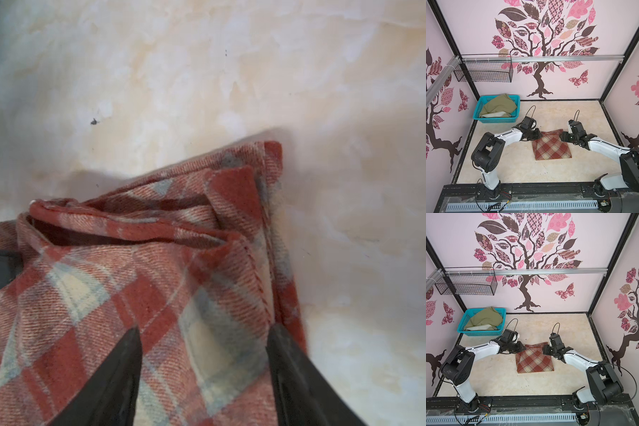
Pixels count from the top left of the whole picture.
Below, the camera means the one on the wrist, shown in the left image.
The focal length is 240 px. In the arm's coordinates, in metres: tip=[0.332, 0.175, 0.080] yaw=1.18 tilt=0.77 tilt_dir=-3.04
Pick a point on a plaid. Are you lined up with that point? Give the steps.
Plaid: at (149, 288)
Where the gripper would land, going straight down: (245, 304)
Error right in the image ~ -0.053 m
Error up in the image ~ 0.012 m
Image right, in the arm's axes = (cos(yaw), sin(yaw)) = (cos(1.18), sin(1.18)) = (0.381, 0.925)
Image up, in the arm's axes = (-sin(yaw), cos(yaw)) = (-0.925, 0.381)
Move = error right * image right + error up * image up = -0.053 * (0.381, 0.925) + 0.012 * (-0.925, 0.381) = (-0.031, -0.044) m
Target = tip + move = (0.332, 0.175) + (-0.031, -0.044) = (0.301, 0.131) m
Length of the move = sqrt((-0.031)**2 + (-0.044)**2) = 0.054 m
Lined up (within 0.02 m)? 0.054 >= 0.02, so no
